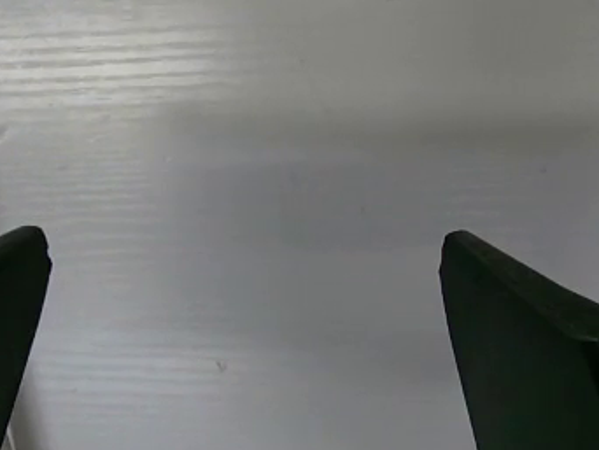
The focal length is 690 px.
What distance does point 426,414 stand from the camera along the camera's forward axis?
246mm

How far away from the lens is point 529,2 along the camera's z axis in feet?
0.704

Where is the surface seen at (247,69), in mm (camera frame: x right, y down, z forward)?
(-17, -50, 217)

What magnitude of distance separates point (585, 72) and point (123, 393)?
0.616 feet

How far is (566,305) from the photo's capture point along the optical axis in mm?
103

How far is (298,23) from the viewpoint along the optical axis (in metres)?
0.214

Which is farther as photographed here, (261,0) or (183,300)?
(183,300)

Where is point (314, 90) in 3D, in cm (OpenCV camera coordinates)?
(0.5, -4.3, 21.9)

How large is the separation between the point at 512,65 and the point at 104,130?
0.438ft

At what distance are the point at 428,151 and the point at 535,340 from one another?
0.429 feet

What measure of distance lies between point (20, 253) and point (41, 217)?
100 mm

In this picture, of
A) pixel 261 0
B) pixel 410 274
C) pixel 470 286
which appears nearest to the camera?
pixel 470 286

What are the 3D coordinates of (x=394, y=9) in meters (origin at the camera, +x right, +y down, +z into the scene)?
(0.030, -0.068, 0.214)

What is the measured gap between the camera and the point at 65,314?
9.25 inches

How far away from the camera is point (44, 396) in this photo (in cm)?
24.2

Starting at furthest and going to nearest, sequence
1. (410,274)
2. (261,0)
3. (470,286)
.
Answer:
1. (410,274)
2. (261,0)
3. (470,286)

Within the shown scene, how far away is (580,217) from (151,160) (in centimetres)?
14.3

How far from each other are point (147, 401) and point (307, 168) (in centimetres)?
9.8

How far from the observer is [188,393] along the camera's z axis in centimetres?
24.2

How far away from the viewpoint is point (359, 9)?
0.214 m

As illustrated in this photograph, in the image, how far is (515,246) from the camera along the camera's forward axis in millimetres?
233

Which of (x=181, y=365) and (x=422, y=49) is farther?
(x=181, y=365)

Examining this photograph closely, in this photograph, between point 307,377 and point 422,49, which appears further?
point 307,377
